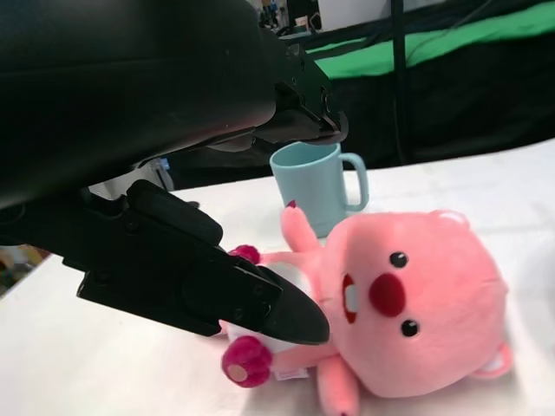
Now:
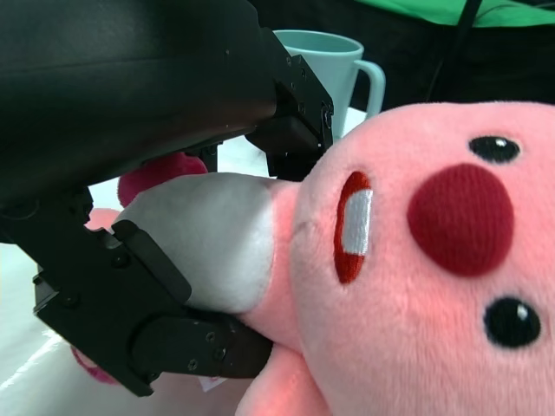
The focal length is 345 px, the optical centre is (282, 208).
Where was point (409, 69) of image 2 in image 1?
[372, 114]
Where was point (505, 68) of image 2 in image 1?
[446, 86]
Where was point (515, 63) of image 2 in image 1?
[452, 79]
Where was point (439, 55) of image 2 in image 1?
[390, 95]
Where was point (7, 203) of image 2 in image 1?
on the gripper
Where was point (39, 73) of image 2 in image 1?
on the gripper
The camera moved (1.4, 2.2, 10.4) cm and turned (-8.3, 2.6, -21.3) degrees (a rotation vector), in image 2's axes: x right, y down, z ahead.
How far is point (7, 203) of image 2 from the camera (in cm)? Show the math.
Same point in image 1: it moves with the camera, so can't triangulate
Depth by eye ≈ 6.2 cm
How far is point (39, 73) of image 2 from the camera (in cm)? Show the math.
Same point in image 1: it moves with the camera, so can't triangulate
Depth by eye ≈ 5.2 cm
